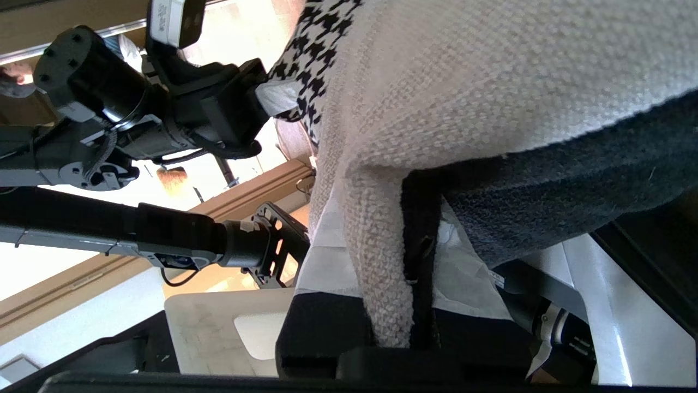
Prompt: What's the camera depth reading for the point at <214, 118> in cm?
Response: Roughly 30.1 centimeters

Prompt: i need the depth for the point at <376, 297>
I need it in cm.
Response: Roughly 7.7 centimeters

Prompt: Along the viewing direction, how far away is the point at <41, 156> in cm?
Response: Roughly 34.2 centimeters

